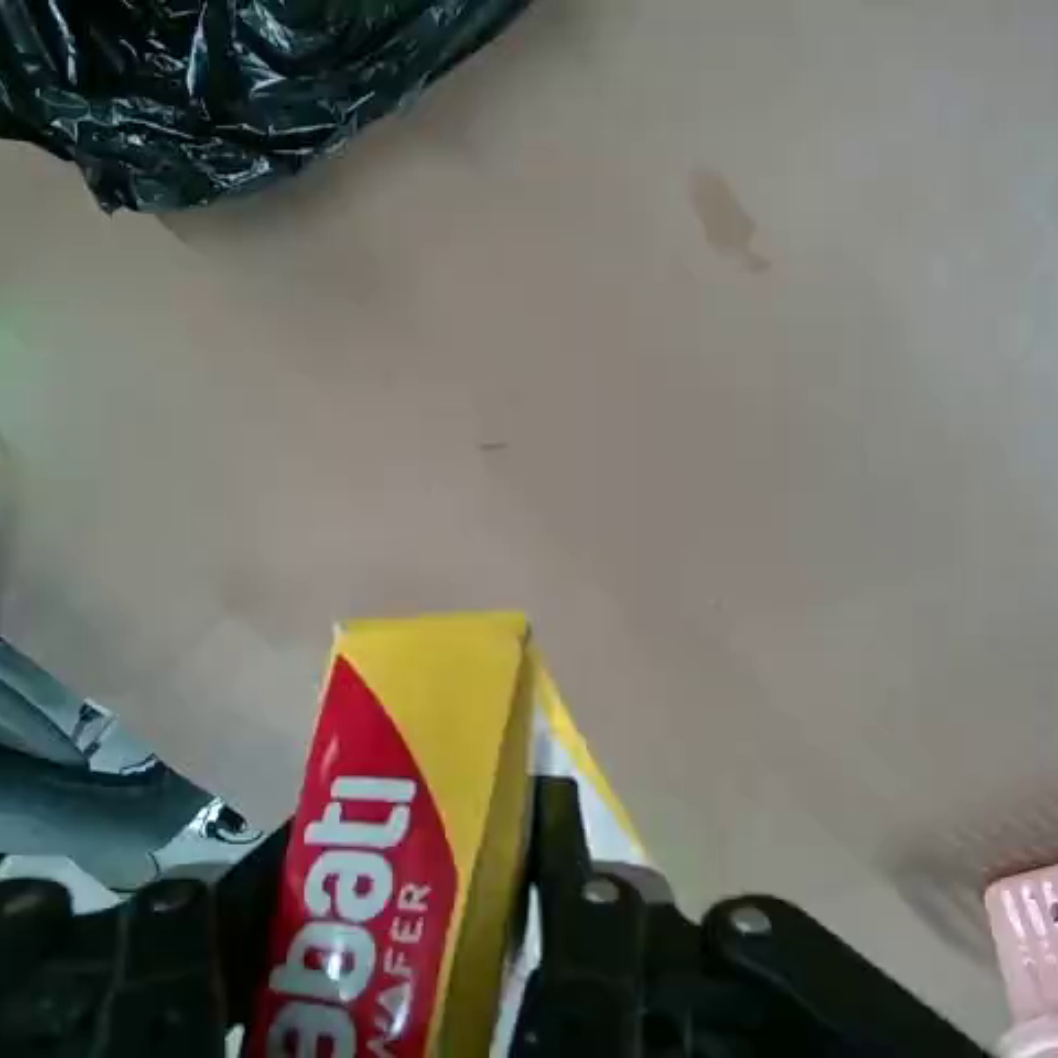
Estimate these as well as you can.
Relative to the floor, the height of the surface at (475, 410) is 0 mm.
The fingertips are 408 mm off the floor.
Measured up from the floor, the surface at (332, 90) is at 25 mm.
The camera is 501 mm above the floor.
